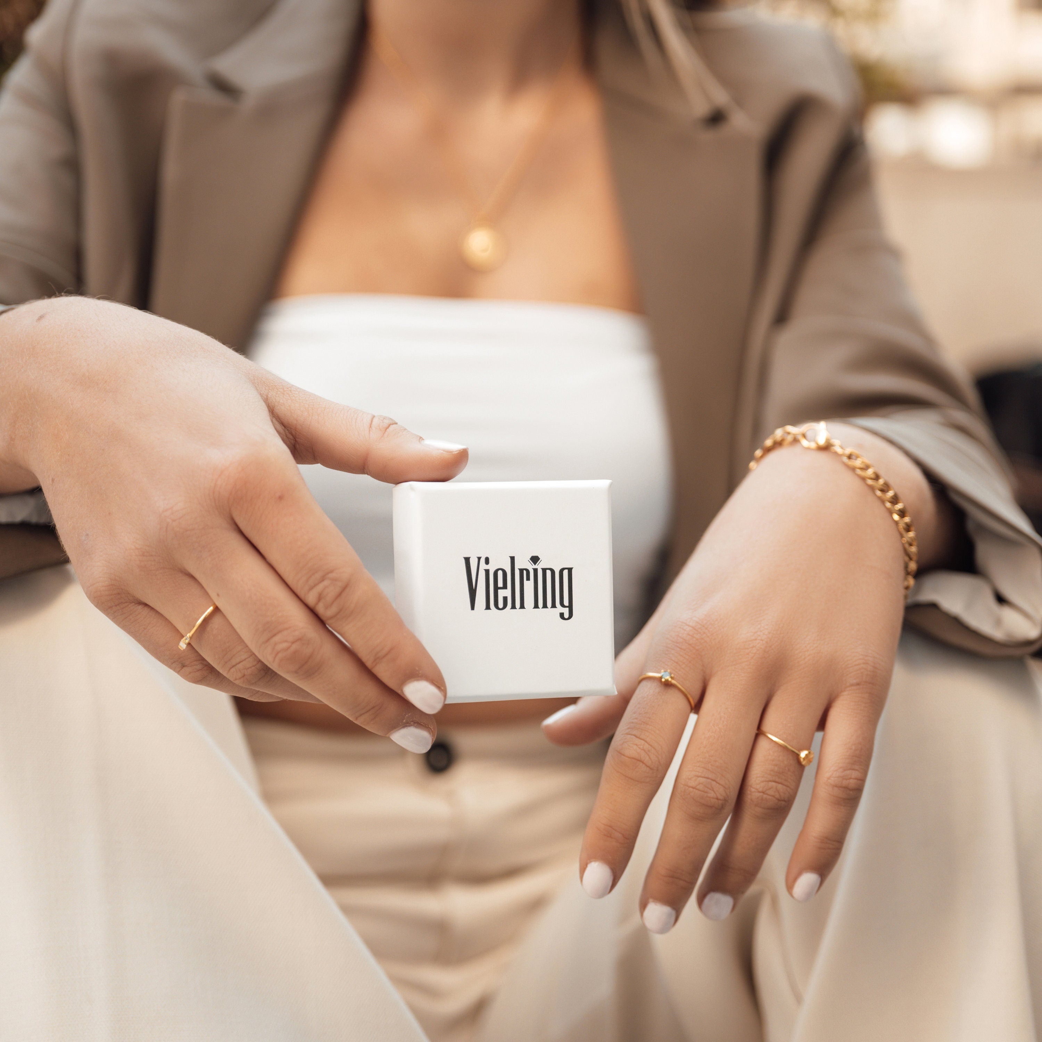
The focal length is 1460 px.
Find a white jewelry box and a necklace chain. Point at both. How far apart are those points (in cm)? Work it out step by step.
White jewelry box: at (509, 584), depth: about 39.8 cm
Necklace chain: at (485, 213), depth: about 61.1 cm
Gap in the image plane: about 14.6 cm
Depth gap = 61.1 - 39.8 = 21.3 cm
Total distance = sqrt(gap in the image plane^2 + depth gap^2) = sqrt(14.6^2 + 21.3^2) = 25.8 cm
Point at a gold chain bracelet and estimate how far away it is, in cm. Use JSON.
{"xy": [862, 471], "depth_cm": 47.3}
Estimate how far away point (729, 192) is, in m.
0.60
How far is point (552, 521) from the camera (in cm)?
39.8
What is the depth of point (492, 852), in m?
0.53
